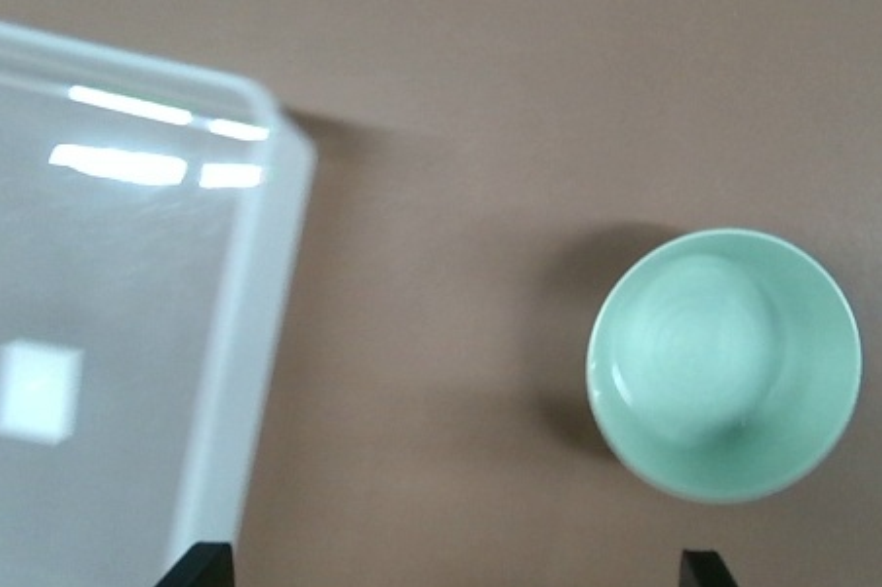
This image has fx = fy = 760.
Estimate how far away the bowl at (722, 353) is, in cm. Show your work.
True size ≈ 12.3 cm
Edges: (724, 229), (724, 502)
Apparent size = 502 - 229 = 273 px
Distance = focal length * true size / apparent size = 760 * 12.3 / 273 = 34.2 cm
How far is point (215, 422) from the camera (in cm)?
37.1
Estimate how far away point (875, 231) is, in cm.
36.8
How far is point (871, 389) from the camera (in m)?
0.377
